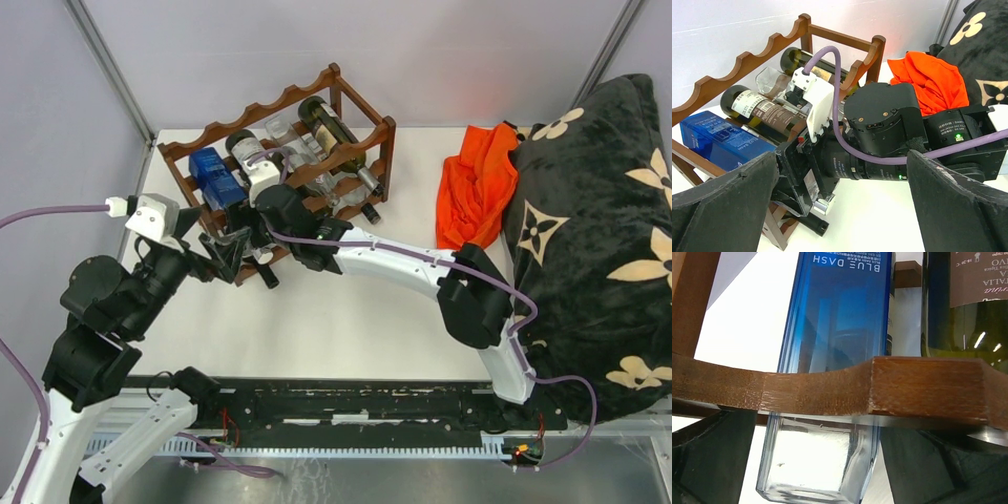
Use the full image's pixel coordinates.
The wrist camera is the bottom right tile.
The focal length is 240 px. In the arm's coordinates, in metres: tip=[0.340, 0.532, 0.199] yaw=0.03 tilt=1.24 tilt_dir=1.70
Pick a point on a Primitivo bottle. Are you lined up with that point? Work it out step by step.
Primitivo bottle: at (994, 303)
Going straight down, the gripper lands at: (815, 398)
Error right in the picture ≈ 0.103 m
Error up in the picture ≈ 0.042 m
Picture right, in the arm's axes = (cos(yaw), sin(yaw)) = (cos(0.03), sin(0.03)) = (1.000, 0.030)
Picture up, in the arm's axes = (-sin(yaw), cos(yaw)) = (-0.030, 1.000)
Move = error right * picture right + error up * picture up = 0.103 * (1.000, 0.030) + 0.042 * (-0.030, 1.000) = (0.102, 0.045) m
Goal = tip + move = (0.340, 0.532) + (0.102, 0.045) = (0.442, 0.577) m
Distance to move = sqrt(0.102^2 + 0.045^2) = 0.111 m
Lined up (within 0.02 m)? 0.111 >= 0.02, so no
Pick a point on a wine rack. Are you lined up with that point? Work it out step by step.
Wine rack: at (917, 384)
Going straight down, the gripper lands at: (815, 398)
Error right in the picture ≈ 0.049 m
Error up in the picture ≈ -0.017 m, after correcting for the viewing angle (in raw pixels, the point is above the landing spot)
Picture right, in the arm's axes = (cos(yaw), sin(yaw)) = (cos(0.03), sin(0.03)) = (1.000, 0.030)
Picture up, in the arm's axes = (-sin(yaw), cos(yaw)) = (-0.030, 1.000)
Move = error right * picture right + error up * picture up = 0.049 * (1.000, 0.030) + (-0.017) * (-0.030, 1.000) = (0.050, -0.016) m
Goal = tip + move = (0.340, 0.532) + (0.050, -0.016) = (0.390, 0.516) m
Distance to move = sqrt(0.050^2 + (-0.016)^2) = 0.052 m
Lined up (within 0.02 m)? 0.052 >= 0.02, so no
